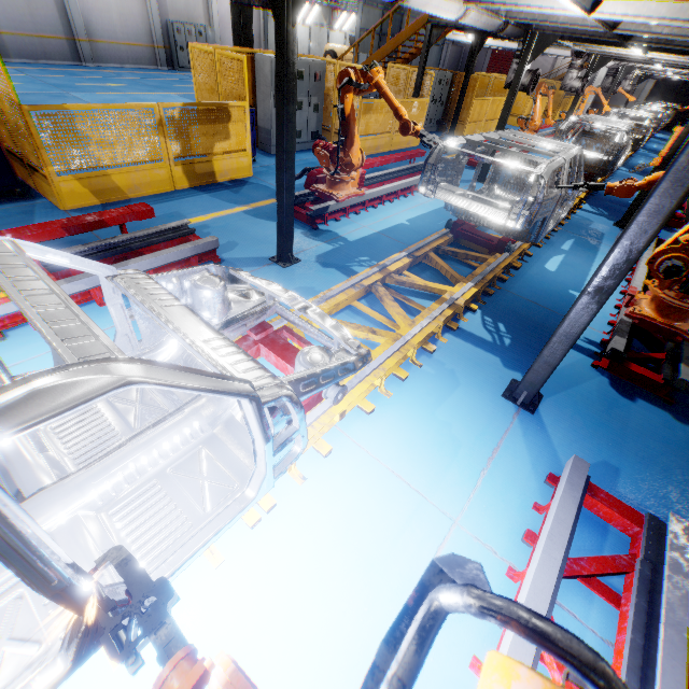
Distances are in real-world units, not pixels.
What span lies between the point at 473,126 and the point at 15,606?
787 inches

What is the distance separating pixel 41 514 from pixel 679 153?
4568mm

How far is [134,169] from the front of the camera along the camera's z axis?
6391mm

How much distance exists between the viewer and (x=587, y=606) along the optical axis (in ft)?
7.98

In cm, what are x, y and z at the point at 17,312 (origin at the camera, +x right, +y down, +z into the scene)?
(-344, -33, 362)

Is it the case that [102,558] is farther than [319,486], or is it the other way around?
[319,486]

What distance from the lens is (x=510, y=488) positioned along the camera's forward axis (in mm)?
3039

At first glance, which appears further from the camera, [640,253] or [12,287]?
[640,253]

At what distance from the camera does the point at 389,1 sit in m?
5.00

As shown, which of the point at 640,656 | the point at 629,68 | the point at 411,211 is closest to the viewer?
the point at 640,656

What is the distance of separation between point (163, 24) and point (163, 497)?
27.9 metres

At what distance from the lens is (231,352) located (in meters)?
2.07

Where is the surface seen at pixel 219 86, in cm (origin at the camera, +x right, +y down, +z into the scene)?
(-281, -578, 772)

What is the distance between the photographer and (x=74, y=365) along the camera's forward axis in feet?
3.88

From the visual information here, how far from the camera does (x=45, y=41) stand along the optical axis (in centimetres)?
1683

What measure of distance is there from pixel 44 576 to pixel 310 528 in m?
1.72

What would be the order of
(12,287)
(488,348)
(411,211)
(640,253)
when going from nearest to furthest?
1. (12,287)
2. (640,253)
3. (488,348)
4. (411,211)

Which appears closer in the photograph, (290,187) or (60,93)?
(290,187)

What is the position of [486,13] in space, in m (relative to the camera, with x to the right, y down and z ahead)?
(2.62, -6.12, 6.37)

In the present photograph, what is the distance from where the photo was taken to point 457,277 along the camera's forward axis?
5449mm

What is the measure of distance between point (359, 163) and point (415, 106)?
25.4 ft

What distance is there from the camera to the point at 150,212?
496 cm

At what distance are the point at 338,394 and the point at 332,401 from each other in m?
0.08
